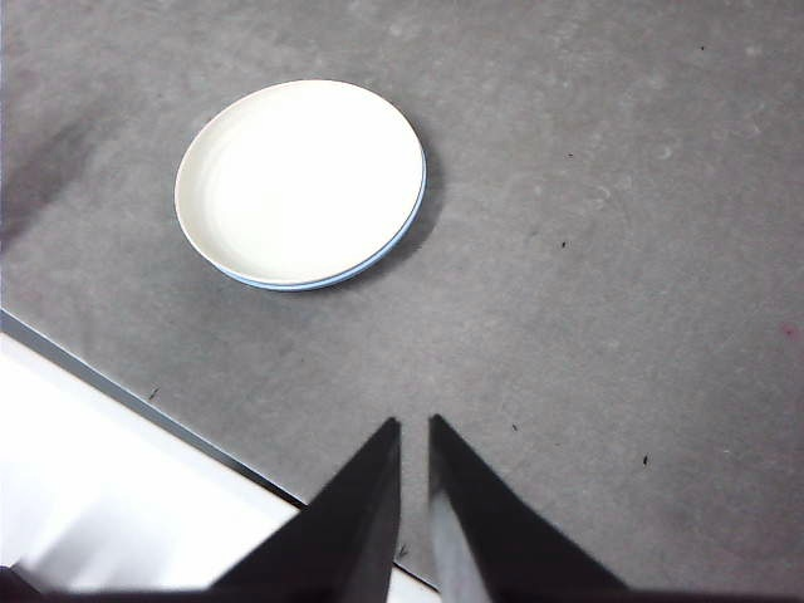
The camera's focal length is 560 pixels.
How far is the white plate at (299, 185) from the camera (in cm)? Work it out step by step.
True size: about 19.7 cm
Opposite edges: (218, 267), (384, 101)
Size in the image = sqrt((384 - 218)^2 + (267 - 101)^2) = 235 px
Depth = focal length * true size / size in the image = 560 * 19.7 / 235 = 46.9 cm
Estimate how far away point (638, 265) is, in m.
0.418
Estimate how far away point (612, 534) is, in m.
0.341
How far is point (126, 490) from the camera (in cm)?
39.8
